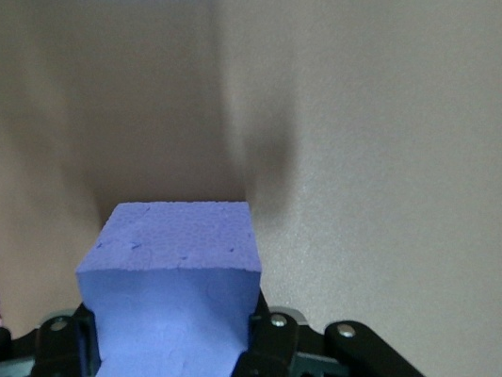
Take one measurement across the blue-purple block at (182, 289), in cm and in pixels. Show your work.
Real size ≈ 5.7 cm
Edge pixels: (80, 289), (258, 289)
Apparent size = 258 - 80 = 178 px
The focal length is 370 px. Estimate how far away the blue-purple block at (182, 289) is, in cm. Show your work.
Depth = focal length · real size / apparent size = 370 · 5.7 / 178 = 11.8 cm
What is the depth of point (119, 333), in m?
0.120
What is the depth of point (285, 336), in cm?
10.6
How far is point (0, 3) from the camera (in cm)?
16.2
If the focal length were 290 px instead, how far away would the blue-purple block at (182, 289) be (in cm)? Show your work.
Depth = focal length · real size / apparent size = 290 · 5.7 / 178 = 9.3 cm
